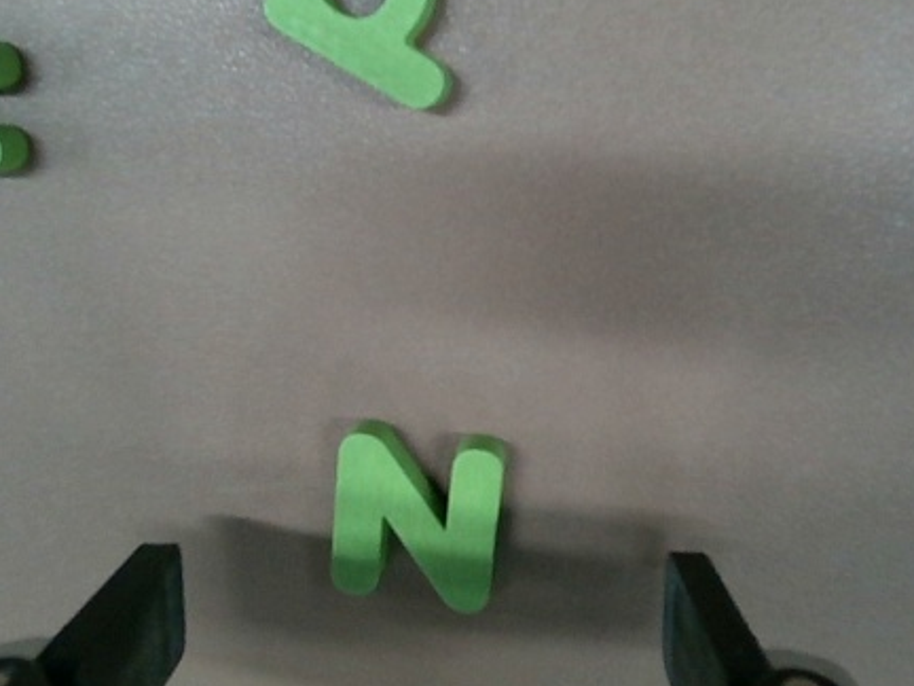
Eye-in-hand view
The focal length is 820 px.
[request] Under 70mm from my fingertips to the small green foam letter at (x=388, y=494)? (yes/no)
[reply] Yes.
